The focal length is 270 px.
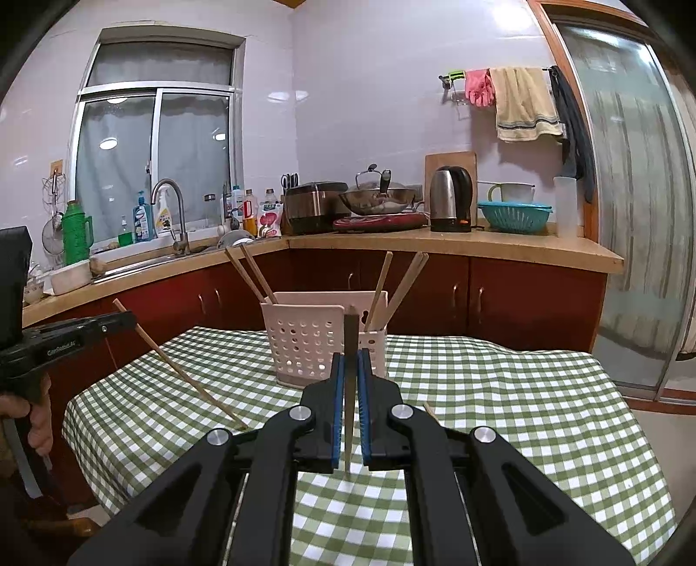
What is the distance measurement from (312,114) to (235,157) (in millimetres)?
596

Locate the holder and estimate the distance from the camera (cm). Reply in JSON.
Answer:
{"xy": [305, 340], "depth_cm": 38.3}

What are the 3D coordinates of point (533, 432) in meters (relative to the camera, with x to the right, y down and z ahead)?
(0.235, 0.178, 0.249)

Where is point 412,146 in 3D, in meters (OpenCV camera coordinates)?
(0.314, -0.741, 1.170)

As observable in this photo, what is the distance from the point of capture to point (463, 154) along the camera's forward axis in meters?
1.007

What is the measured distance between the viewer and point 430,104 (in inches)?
40.49

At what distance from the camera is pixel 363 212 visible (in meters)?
1.038

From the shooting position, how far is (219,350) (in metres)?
0.556

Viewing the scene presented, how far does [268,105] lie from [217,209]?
31.85 inches

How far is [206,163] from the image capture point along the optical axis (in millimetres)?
1377

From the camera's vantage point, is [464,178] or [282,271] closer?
[464,178]

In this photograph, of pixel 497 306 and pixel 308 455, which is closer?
pixel 308 455

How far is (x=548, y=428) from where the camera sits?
247mm

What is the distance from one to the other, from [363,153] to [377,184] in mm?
581

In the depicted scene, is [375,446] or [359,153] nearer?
[375,446]

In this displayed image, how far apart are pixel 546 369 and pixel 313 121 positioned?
1.829 m

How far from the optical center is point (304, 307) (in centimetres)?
36.0

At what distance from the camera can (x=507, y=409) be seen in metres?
0.305
